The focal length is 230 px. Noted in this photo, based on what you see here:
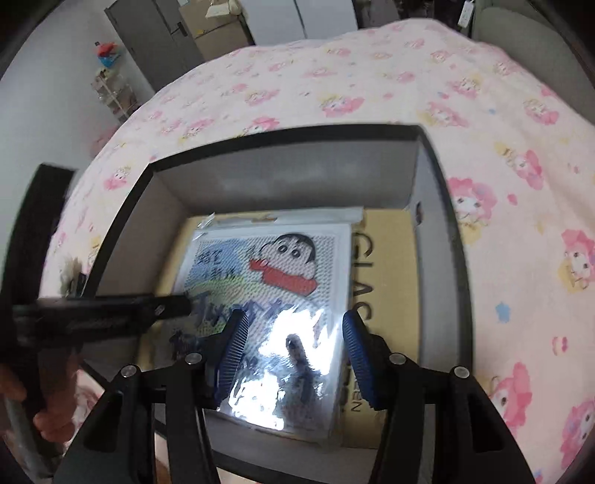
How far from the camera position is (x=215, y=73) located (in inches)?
24.71

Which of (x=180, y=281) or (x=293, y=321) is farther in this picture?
(x=180, y=281)

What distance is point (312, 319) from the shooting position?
14.8 centimetres

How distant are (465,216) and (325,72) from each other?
46.6cm

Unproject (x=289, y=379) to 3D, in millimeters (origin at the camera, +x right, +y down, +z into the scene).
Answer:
(-5, 80, 132)

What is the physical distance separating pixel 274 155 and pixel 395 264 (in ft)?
0.432

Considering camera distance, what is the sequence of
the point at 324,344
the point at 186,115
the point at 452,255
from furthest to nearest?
the point at 186,115, the point at 324,344, the point at 452,255

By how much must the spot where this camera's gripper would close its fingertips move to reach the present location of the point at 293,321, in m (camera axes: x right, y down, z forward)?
(-0.003, 0.008, 0.022)

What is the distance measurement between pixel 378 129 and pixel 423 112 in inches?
9.00

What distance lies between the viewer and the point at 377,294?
166 mm

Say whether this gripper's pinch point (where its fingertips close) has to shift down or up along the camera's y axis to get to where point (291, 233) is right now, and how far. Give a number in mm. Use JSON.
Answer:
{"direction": "up", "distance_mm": 54}

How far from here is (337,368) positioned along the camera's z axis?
128 millimetres

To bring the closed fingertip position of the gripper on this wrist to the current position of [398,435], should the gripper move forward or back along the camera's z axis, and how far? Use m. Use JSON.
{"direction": "back", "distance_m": 0.087}

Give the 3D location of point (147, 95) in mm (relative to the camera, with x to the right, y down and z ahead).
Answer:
(-1675, -1800, 1701)

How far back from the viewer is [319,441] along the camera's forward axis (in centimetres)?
11.2

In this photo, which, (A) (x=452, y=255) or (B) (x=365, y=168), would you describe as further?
(B) (x=365, y=168)

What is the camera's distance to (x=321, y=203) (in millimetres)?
214

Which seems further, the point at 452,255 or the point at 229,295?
the point at 229,295

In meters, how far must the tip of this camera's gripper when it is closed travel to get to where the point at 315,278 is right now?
0.040

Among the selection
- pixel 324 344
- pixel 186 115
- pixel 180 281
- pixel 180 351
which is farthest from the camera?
pixel 186 115

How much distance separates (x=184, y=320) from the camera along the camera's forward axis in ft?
0.593

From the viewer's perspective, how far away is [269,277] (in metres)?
0.173

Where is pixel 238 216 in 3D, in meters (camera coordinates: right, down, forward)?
(-0.061, -0.041, 0.235)

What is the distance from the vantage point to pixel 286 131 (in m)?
0.159

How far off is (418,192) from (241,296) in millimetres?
165

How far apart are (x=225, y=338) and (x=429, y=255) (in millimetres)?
138

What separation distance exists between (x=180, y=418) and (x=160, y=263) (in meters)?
0.238
